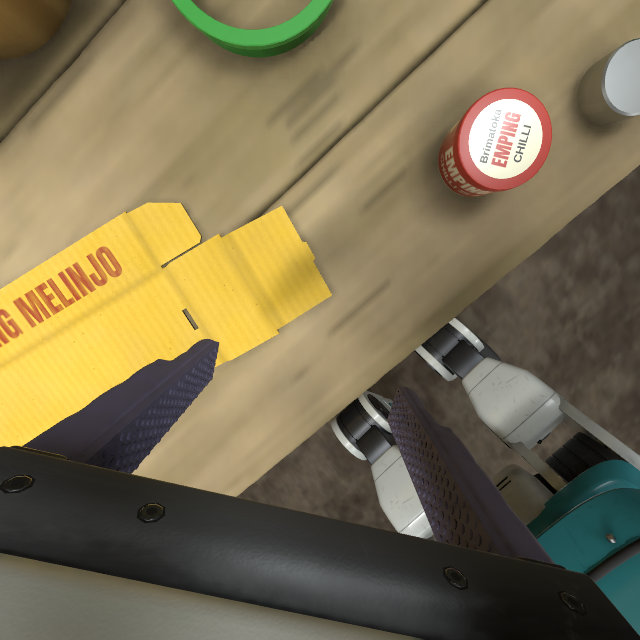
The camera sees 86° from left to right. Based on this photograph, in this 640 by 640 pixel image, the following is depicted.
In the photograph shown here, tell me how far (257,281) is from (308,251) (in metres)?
0.06

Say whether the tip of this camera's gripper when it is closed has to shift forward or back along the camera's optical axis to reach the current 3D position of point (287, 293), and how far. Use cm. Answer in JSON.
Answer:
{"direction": "forward", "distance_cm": 11.1}

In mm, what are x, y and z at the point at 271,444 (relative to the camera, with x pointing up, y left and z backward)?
(-128, 50, -349)

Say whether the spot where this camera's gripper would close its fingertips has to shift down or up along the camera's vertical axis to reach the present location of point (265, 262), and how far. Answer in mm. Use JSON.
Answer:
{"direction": "up", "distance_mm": 90}

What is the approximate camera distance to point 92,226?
0.31 m

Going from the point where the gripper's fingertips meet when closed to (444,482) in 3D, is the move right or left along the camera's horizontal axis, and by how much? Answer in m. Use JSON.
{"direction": "right", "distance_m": 0.054}

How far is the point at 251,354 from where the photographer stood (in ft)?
1.08

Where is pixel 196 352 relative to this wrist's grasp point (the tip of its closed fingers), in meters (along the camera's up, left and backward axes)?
(0.021, 0.054, 0.032)

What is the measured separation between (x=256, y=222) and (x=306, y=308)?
0.294 ft

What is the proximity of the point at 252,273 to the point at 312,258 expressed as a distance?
5.7 cm

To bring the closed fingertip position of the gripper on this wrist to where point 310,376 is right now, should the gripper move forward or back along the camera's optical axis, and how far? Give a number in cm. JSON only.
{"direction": "forward", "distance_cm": 13.1}

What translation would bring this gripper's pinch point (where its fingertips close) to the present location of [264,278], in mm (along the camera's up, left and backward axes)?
(76, 42, -108)

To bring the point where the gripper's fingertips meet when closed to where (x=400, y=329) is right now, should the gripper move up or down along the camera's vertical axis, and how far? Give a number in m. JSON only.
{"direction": "up", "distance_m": 0.028}

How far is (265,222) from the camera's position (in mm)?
304

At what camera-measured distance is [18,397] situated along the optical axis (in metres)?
0.33

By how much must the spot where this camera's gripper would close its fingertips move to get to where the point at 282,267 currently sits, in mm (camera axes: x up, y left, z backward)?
(86, 26, -107)

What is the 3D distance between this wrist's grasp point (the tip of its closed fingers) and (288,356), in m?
0.13

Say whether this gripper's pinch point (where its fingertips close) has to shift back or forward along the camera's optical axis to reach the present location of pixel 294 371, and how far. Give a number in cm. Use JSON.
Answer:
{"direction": "forward", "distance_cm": 13.0}

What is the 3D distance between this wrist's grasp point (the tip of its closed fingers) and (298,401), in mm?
143

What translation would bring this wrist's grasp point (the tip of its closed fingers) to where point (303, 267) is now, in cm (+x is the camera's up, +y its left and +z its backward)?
(8.6, 0.6, -10.7)
